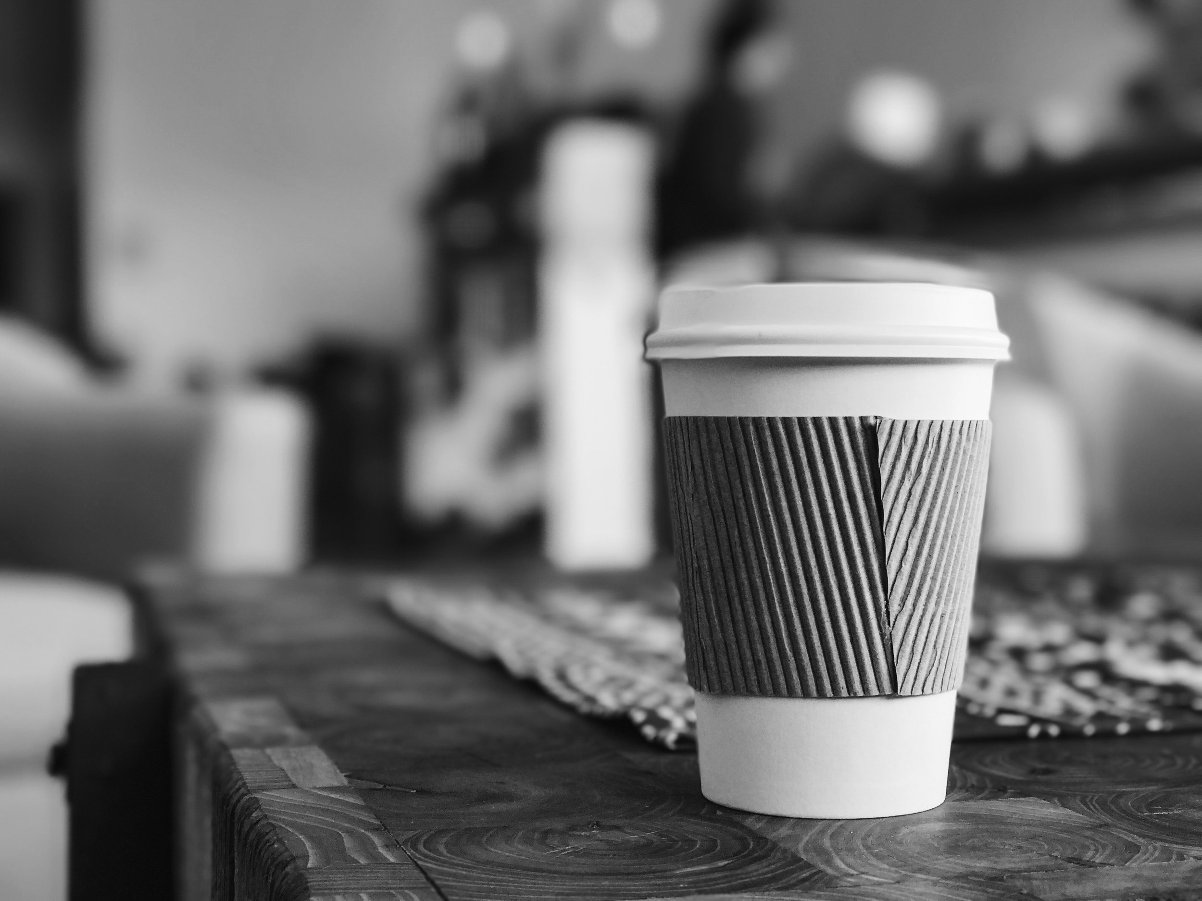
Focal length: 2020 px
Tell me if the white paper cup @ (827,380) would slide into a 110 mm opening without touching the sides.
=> Yes.
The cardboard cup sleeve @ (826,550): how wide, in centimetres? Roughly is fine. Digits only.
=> 8
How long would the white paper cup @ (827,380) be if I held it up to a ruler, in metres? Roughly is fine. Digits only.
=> 0.13
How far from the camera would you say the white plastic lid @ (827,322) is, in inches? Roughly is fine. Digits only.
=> 20
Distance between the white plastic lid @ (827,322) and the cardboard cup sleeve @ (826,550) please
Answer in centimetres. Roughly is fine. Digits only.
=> 6
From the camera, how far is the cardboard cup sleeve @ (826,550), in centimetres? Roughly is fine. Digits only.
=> 51
